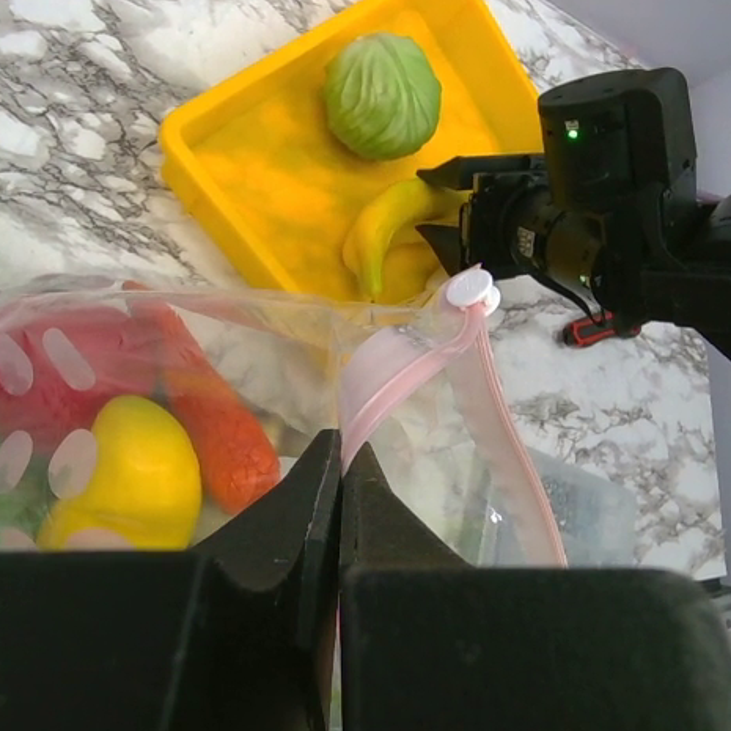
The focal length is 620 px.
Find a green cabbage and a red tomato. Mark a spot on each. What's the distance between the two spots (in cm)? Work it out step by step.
Green cabbage: pixel (382, 87), depth ≈ 46.7 cm
Red tomato: pixel (46, 373), depth ≈ 27.7 cm
Offset across the image ≈ 27.0 cm
Depth offset = 46.7 − 27.7 = 19.0 cm
Total distance = √(offset across the image² + depth offset²) = √(27.0² + 19.0²) = 33.0 cm
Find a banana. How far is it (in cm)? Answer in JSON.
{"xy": [411, 203], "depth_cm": 47.8}
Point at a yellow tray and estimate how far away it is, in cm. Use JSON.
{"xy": [257, 165], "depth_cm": 48.5}
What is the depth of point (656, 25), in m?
0.812
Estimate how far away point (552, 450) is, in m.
0.646
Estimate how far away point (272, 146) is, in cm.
49.5
